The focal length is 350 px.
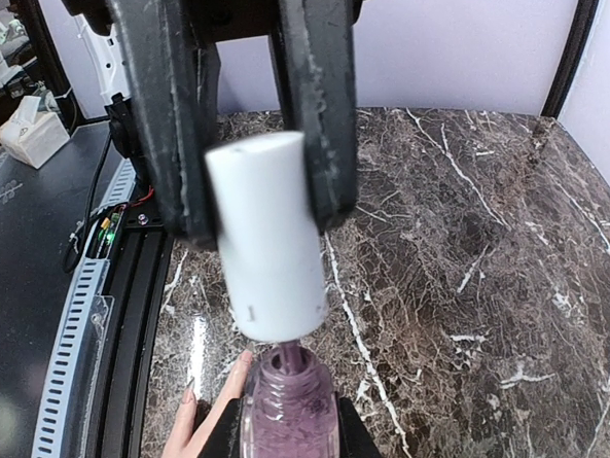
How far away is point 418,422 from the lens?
0.271 m

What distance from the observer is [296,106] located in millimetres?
48

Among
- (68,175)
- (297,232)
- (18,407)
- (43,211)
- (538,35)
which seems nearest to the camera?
(297,232)

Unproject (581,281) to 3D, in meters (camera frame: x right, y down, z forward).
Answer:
(0.355, 0.065, 0.353)

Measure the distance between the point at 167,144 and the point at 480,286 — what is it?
0.388 m

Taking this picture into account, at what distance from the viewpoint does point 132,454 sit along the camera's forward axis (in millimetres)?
248

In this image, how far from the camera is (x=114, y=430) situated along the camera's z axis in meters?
0.260

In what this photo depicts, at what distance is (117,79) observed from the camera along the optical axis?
327mm

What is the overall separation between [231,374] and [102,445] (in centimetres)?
15.7

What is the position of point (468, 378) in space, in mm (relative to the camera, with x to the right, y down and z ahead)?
(159, 142, 294)

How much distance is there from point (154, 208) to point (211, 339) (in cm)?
20.1

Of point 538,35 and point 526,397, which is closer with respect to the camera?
point 526,397

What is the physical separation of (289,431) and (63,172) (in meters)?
0.612

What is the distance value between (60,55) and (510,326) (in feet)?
2.676

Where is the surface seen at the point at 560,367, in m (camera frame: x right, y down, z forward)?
(0.274, 0.145, 0.288)

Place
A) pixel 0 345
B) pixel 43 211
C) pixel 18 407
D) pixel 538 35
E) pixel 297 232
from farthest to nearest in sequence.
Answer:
1. pixel 538 35
2. pixel 43 211
3. pixel 0 345
4. pixel 18 407
5. pixel 297 232

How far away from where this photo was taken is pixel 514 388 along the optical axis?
0.281 metres

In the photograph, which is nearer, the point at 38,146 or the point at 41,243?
the point at 41,243

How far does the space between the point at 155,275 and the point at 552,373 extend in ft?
1.483

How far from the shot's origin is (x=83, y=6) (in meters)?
0.077

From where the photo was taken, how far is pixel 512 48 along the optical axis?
55.0cm

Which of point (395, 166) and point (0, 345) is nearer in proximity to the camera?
point (0, 345)

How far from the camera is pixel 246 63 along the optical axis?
56.9cm
